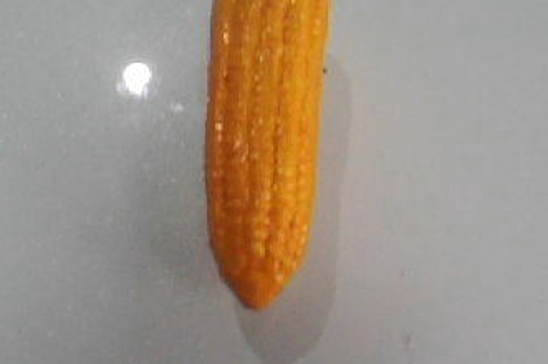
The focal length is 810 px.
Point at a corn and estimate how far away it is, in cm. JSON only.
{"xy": [272, 0], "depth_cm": 30.6}
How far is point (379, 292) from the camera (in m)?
0.311
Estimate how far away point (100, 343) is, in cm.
30.7
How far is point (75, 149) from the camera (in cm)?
33.6
